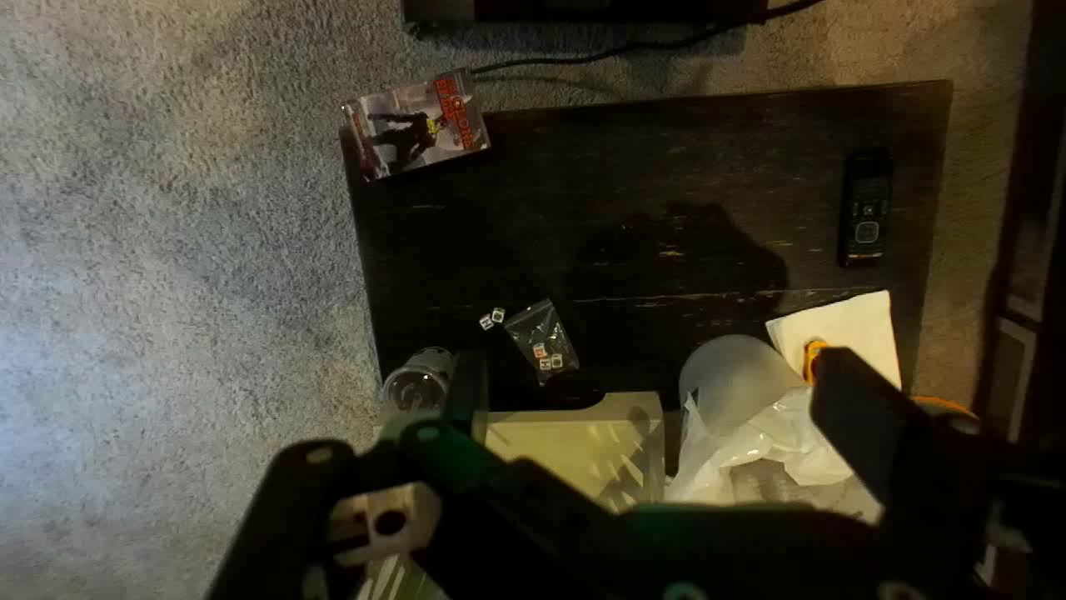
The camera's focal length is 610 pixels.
Could a parallel gripper set to 3 cm close around the black remote?
No
Estimate depth: the black remote.
80.3 cm
Whats the length of the black remote
15.2 cm
